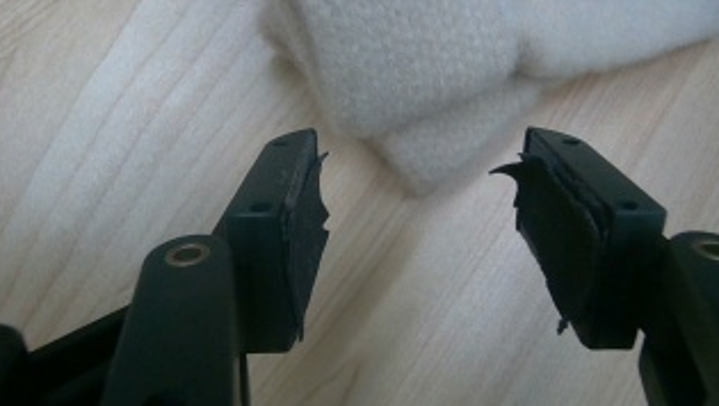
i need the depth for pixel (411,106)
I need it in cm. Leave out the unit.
13.2
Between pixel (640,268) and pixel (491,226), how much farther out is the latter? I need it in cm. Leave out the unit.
7.8
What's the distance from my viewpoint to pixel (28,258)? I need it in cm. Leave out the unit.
14.1
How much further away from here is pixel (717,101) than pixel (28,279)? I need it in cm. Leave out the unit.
2.6
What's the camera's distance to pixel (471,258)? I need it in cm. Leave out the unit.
15.1
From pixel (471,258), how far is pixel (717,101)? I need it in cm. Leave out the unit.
10.8
